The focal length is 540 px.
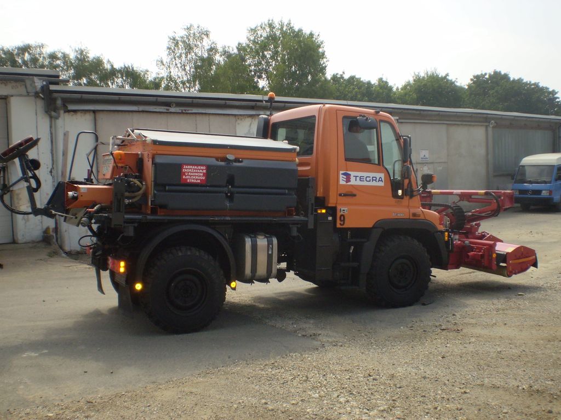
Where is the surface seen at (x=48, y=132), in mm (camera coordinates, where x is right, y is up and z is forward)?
(-5259, 1757, 12352)

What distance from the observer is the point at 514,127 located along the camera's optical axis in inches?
1002

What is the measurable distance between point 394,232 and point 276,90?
1821 inches

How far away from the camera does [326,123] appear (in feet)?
22.4

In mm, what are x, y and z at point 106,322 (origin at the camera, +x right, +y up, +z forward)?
(-2095, -1356, 6562)

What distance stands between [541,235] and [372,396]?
1225cm

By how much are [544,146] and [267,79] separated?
1333 inches

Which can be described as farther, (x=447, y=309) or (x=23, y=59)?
(x=23, y=59)

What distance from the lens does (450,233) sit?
317 inches

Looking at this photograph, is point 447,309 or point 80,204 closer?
point 80,204

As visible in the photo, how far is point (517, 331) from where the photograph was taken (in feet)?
20.0

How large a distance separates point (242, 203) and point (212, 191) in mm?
399

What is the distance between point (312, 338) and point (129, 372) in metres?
2.01

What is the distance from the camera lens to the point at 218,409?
407 centimetres

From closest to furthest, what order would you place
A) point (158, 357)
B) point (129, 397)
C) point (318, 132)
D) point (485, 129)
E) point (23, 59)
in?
point (129, 397) → point (158, 357) → point (318, 132) → point (485, 129) → point (23, 59)

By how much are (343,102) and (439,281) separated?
899 centimetres

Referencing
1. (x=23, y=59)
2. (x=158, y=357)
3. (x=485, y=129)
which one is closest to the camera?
(x=158, y=357)

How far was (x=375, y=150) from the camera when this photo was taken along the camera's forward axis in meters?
7.20

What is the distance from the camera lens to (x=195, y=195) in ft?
19.5

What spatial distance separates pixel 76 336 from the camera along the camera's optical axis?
5.98 meters

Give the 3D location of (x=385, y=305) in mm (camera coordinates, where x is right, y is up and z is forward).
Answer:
(1415, -1290, 7312)

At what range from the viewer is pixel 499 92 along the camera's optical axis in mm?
67000

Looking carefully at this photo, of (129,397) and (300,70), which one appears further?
(300,70)
